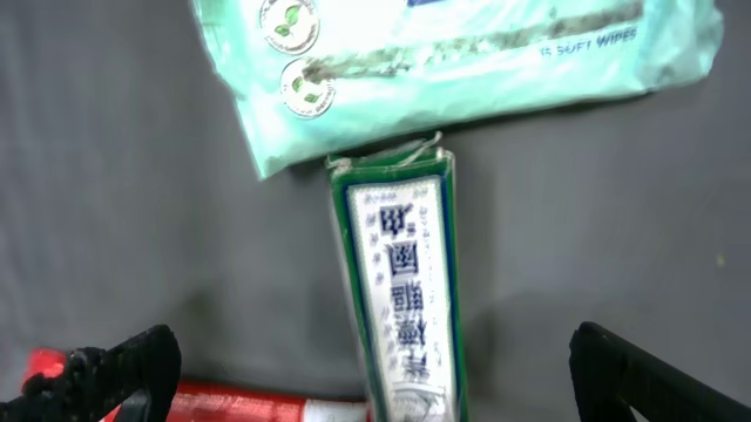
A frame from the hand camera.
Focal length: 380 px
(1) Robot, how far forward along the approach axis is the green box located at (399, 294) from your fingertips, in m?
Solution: 0.014
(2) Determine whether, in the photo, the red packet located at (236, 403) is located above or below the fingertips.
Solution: Below
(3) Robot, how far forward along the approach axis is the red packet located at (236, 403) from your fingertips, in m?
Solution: 0.031
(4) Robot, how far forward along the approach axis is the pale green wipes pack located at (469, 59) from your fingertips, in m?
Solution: 0.027
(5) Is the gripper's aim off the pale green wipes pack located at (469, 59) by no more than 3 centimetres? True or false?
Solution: False
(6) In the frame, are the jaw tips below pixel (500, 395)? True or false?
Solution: False
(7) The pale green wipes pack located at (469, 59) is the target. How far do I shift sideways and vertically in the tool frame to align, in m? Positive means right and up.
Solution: [0.023, 0.065]
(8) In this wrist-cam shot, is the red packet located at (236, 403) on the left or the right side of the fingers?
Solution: left
